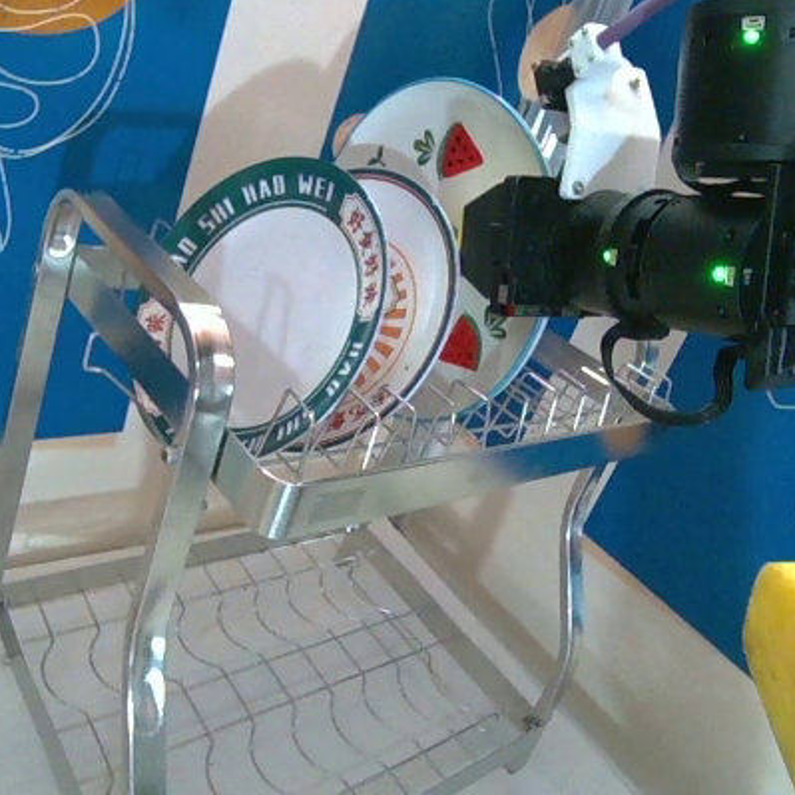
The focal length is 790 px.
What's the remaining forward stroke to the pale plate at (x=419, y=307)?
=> Estimated 31.8 centimetres.
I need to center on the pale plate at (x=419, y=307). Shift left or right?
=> Confirmed: right.
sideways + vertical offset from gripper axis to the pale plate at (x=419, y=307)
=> Go 3.3 centimetres to the right and 10.9 centimetres down.
